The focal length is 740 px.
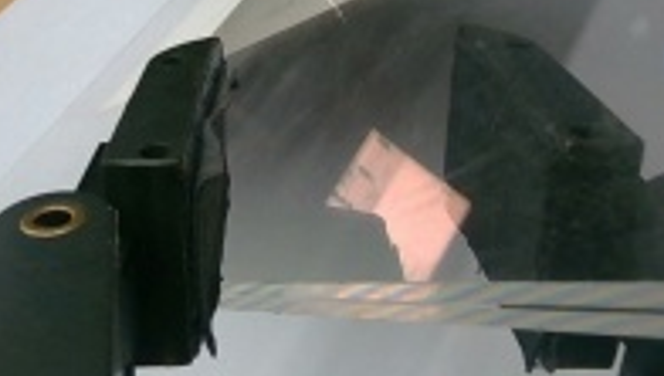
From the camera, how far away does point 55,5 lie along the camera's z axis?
0.404 m

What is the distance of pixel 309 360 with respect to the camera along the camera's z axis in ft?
0.633

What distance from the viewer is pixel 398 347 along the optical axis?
0.187m

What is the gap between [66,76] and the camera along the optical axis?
1.125ft

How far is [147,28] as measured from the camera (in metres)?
0.345

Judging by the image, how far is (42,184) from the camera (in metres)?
0.288

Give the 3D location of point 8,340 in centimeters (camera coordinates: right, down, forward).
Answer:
(-2.7, 1.3, 6.1)

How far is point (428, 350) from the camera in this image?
0.183 metres

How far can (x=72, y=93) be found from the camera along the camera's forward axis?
0.329 metres

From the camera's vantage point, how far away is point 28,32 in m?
0.392
